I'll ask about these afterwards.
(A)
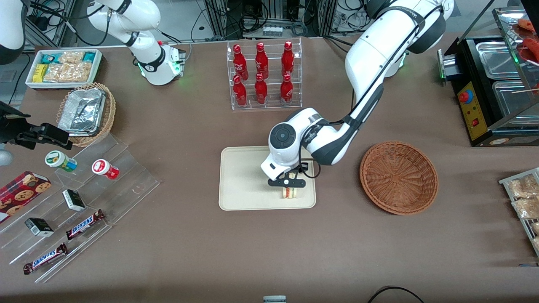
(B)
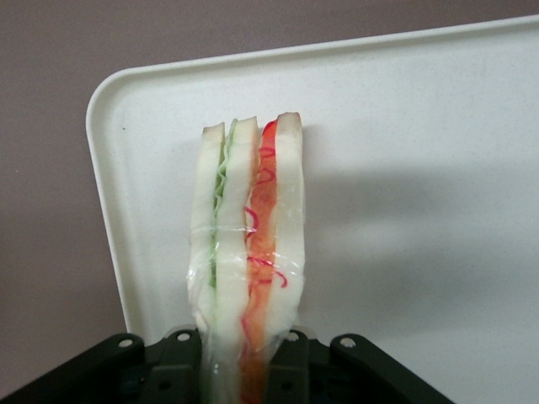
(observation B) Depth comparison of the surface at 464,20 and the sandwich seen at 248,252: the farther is the surface at 464,20.
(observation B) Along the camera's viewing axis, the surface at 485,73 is 0.18 m out.
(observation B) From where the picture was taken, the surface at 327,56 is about 0.19 m away.
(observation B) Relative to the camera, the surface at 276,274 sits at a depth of 0.13 m.
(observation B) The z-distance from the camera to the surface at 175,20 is 0.19 m.
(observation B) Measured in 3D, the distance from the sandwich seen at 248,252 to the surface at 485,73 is 0.17 m.
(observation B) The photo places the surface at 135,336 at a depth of 0.11 m.
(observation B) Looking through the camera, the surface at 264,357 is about 0.10 m away.
